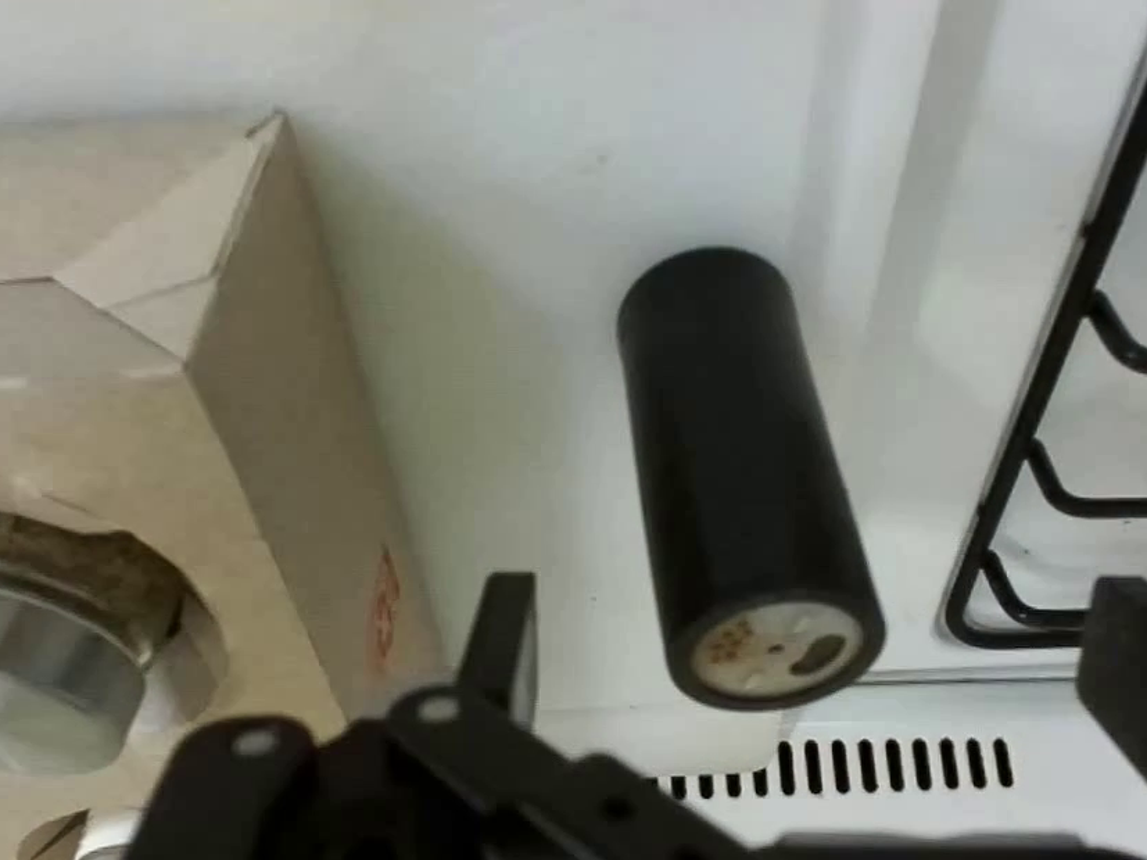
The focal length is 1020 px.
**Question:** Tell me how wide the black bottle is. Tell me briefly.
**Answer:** roughly 36 millimetres

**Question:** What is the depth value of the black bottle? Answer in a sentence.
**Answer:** That's 178 millimetres.

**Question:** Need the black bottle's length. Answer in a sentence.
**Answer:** I'd say 96 millimetres.

